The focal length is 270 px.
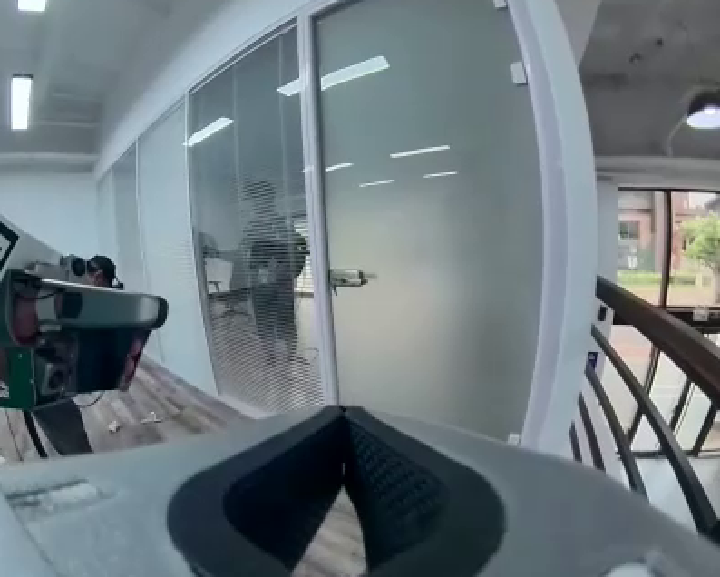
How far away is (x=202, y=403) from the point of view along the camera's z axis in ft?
6.47

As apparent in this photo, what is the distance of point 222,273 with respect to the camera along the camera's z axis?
1.69m

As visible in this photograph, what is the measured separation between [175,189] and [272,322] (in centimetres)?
139.1

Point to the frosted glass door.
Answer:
(434, 202)

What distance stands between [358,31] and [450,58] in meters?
0.49

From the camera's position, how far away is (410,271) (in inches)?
44.46

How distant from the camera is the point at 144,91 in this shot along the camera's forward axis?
75.78 inches

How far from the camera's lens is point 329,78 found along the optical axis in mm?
1100

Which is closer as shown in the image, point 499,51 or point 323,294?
point 499,51

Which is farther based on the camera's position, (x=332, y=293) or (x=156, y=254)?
(x=156, y=254)

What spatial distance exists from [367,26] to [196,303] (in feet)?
6.90

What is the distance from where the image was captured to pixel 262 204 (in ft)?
4.62

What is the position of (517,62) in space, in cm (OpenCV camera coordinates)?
(59.2, -80.6, 73.9)

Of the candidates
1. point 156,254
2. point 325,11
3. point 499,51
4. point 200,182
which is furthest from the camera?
point 156,254

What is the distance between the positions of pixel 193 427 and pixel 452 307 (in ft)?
6.20

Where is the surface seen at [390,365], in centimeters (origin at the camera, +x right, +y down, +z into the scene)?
(14.4, 35.9, 126.6)

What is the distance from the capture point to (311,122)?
1.15 m

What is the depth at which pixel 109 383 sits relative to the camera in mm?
175
